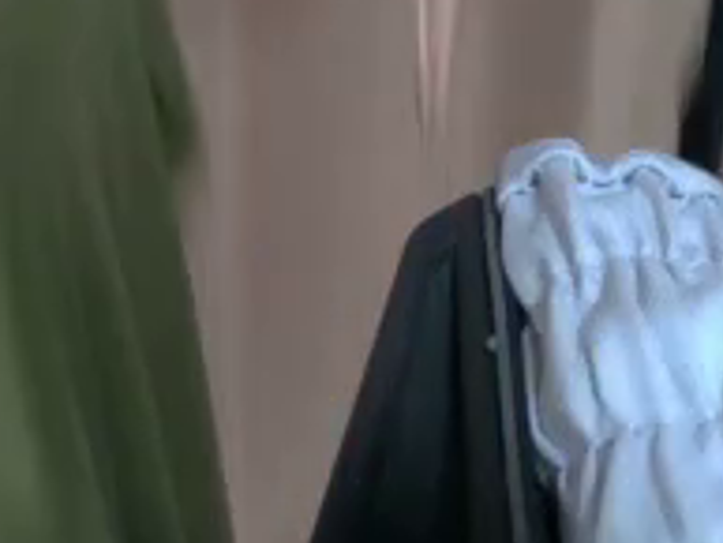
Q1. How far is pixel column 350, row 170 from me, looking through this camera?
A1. 0.807 m.

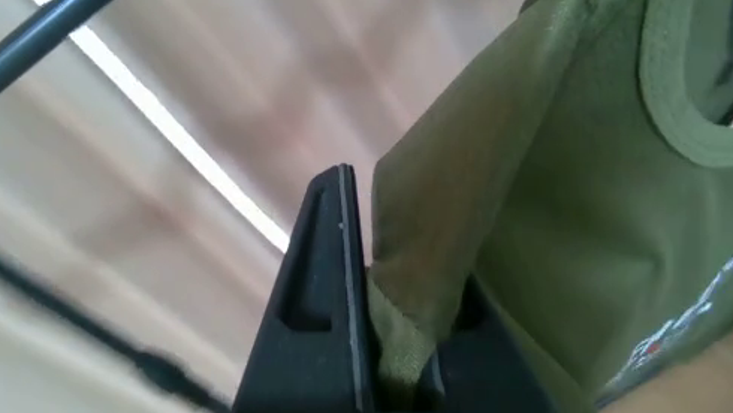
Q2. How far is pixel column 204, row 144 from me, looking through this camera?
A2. 0.581 m.

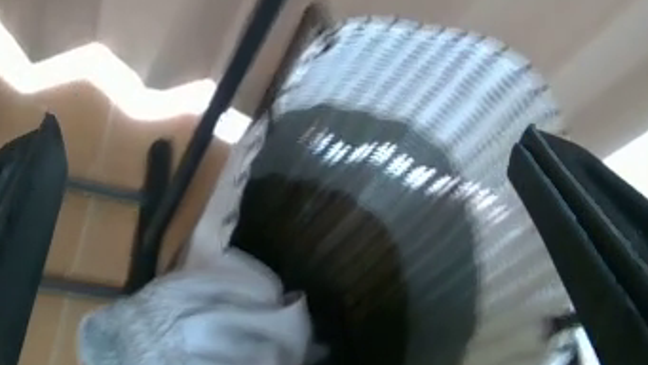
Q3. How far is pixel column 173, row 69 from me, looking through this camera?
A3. 0.941 m.

